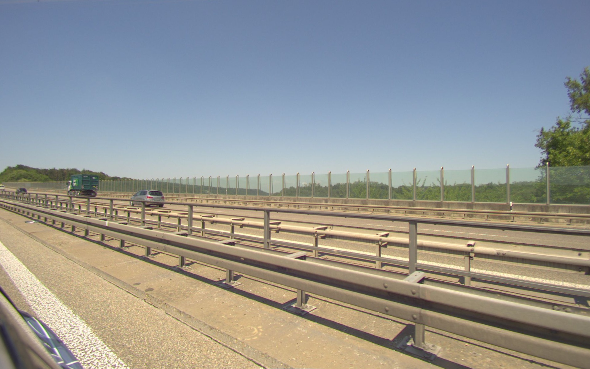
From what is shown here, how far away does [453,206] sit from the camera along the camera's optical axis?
21.8 meters

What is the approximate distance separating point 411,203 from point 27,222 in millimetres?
23034

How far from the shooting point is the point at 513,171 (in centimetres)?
1971

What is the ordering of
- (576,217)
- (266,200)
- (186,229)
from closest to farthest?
(186,229)
(576,217)
(266,200)

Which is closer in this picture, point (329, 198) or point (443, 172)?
point (443, 172)

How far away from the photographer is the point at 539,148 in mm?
39330

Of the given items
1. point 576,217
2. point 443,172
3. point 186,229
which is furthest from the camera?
point 443,172

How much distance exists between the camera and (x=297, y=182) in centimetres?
3184

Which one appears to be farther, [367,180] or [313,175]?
[313,175]

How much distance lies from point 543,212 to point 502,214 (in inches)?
81.5

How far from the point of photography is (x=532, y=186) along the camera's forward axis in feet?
62.7

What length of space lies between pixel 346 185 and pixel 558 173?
15098 millimetres

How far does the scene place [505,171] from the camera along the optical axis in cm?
2003

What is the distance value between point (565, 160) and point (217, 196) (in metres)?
35.2

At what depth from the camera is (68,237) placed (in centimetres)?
889

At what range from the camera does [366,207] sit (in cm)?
2497

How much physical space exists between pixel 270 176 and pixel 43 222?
23.5 metres

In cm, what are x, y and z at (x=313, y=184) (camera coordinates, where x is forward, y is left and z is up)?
(3050, -229, -5)

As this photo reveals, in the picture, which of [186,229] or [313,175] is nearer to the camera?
[186,229]

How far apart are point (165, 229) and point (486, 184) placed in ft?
66.9

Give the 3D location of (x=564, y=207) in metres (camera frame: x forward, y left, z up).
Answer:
(17.95, -16.04, -1.38)

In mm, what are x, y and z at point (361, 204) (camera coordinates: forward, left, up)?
(26587, -6160, -1782)

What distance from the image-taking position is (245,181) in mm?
37043
